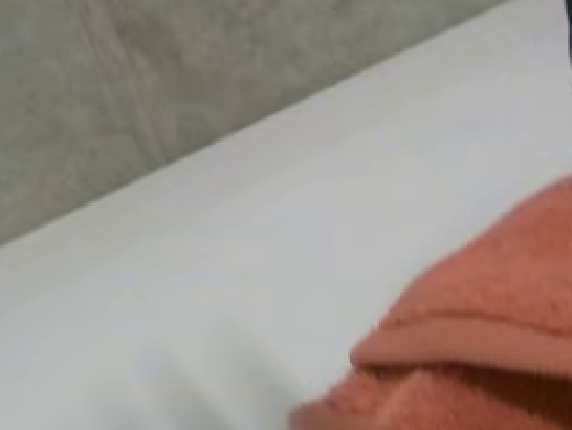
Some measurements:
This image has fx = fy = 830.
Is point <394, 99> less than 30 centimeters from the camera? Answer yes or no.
No.
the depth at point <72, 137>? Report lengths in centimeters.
65
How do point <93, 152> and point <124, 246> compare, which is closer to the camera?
point <124, 246>
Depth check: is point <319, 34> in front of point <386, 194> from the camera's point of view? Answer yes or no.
No.
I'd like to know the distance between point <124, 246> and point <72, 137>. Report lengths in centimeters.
16
